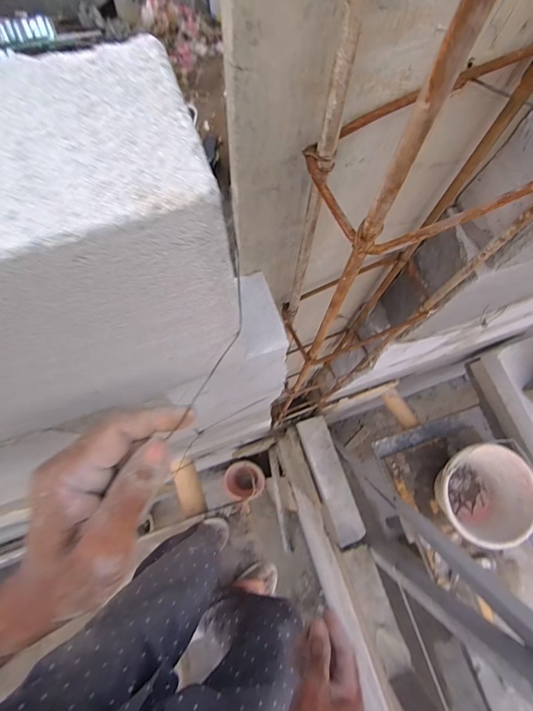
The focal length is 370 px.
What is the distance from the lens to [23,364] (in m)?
0.17

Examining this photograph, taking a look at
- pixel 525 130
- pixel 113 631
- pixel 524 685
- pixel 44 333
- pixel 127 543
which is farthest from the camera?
pixel 113 631

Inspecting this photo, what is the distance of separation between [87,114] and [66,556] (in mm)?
198

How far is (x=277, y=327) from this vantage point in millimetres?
310

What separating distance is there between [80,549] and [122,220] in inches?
6.73

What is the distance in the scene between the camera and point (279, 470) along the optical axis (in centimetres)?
244.7

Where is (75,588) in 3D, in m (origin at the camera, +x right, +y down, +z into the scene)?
(-0.099, 0.121, 0.193)

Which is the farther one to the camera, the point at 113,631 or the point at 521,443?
the point at 521,443

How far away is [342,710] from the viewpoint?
1.212 feet

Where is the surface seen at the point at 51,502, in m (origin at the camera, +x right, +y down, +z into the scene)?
(-0.111, 0.077, 0.193)

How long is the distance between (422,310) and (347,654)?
39.5 centimetres

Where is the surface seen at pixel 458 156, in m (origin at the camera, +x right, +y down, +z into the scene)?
(0.141, -0.146, 0.269)

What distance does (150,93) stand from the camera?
0.12 meters

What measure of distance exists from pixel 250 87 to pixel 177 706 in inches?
26.19

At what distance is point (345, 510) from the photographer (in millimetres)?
1025

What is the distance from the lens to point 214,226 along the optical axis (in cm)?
12.5

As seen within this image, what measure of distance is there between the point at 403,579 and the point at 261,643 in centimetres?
32.6

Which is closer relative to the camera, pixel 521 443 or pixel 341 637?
pixel 341 637

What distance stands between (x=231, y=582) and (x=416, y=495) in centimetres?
60.0

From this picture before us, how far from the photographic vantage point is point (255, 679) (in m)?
0.53

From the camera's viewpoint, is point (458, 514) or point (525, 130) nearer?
point (525, 130)

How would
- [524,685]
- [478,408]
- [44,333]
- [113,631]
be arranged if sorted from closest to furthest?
[44,333], [524,685], [113,631], [478,408]

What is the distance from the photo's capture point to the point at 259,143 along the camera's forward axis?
19.4 cm
